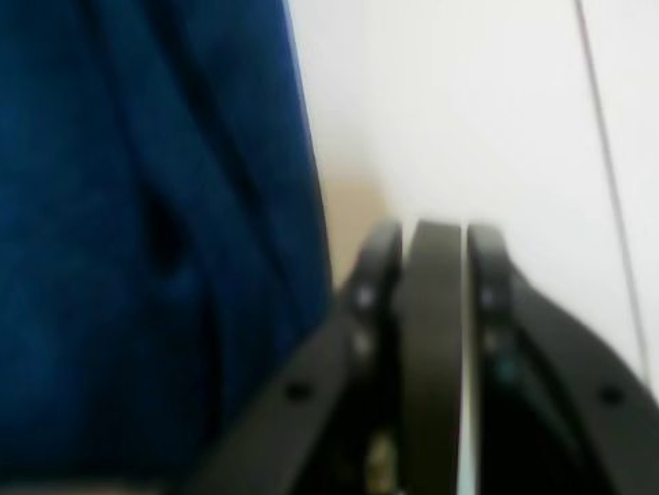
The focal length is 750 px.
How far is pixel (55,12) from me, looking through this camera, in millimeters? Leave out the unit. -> 200
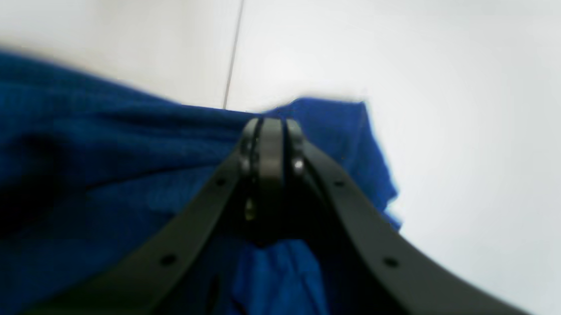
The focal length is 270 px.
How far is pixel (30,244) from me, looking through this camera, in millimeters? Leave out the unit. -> 133
